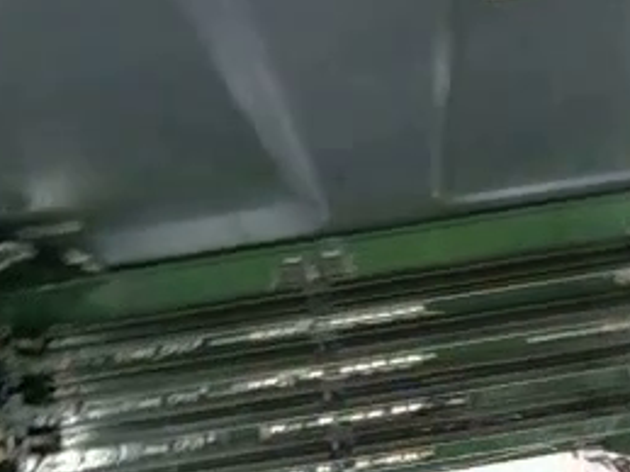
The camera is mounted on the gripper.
Seen from the camera, pixel x=203, y=383 lies at a depth of 8 inches.
Seen from the camera, pixel x=558, y=183 lies at a depth of 8 inches.
Seen from the camera, pixel x=351, y=453 lies at a depth of 8 inches.
